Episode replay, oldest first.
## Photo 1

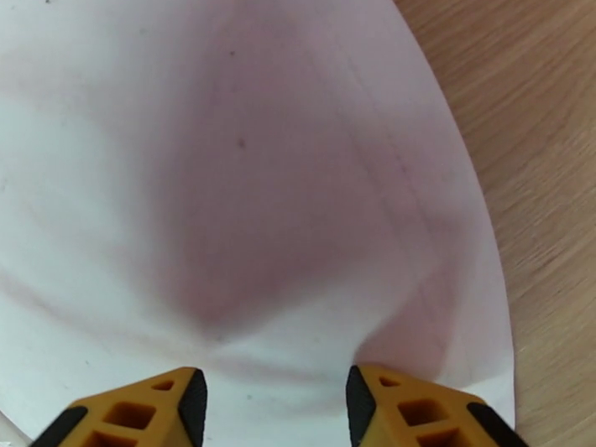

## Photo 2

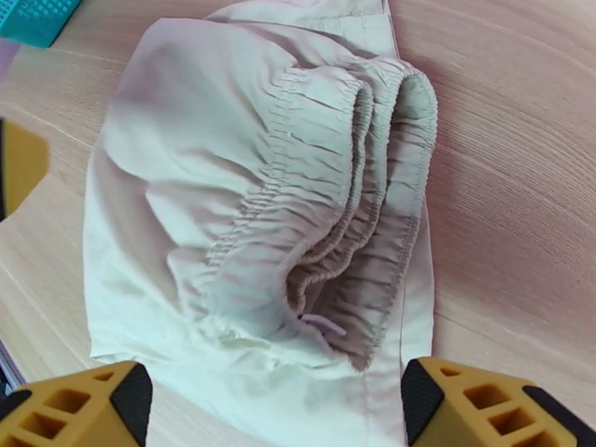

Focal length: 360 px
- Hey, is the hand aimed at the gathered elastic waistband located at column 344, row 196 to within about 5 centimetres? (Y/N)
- Y
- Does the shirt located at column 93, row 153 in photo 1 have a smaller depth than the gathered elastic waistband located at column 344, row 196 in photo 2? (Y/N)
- Y
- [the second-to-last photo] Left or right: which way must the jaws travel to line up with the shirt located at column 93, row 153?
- left
